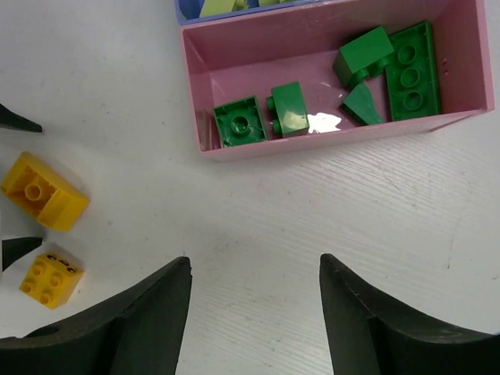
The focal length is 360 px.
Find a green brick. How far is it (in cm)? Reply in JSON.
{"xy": [411, 71], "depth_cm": 24.5}
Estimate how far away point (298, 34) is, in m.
0.227
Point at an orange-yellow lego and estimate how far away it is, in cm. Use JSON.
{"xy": [31, 185], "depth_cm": 26.5}
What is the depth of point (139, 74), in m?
0.274
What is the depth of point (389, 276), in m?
0.277
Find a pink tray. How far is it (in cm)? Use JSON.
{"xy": [239, 57], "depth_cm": 24.9}
